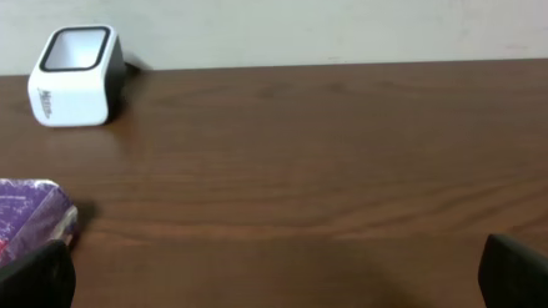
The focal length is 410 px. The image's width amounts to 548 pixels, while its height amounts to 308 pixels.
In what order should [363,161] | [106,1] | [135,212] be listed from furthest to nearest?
[106,1], [363,161], [135,212]

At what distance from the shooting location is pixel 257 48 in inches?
23.42

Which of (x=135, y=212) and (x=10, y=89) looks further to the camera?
(x=10, y=89)

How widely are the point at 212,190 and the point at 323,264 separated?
0.420ft

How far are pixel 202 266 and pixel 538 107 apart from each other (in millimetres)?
432

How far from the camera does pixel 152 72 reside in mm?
606

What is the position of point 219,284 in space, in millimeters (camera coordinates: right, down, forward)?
(-39, 93, 292)

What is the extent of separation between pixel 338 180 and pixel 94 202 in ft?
0.741

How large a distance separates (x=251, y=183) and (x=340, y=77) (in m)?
0.257

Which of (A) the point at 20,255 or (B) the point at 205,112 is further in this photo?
(B) the point at 205,112

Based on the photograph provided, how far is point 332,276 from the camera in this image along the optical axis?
0.295m

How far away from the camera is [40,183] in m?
0.303

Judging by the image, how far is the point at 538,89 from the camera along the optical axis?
52.1 centimetres

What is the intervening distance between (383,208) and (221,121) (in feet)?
0.727

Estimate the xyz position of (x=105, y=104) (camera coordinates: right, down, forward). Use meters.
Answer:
(-0.195, -0.058, 0.462)

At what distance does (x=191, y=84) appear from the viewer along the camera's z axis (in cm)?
57.1

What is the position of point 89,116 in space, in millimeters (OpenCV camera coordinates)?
(-216, -44, 468)

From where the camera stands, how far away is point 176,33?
58.0 cm

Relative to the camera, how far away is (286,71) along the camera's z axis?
592 mm

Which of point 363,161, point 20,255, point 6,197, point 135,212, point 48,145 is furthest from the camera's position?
point 48,145

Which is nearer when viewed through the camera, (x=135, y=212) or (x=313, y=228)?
(x=313, y=228)

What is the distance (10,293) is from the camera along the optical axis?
7.3 cm

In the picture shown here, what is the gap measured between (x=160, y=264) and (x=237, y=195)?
0.094 meters
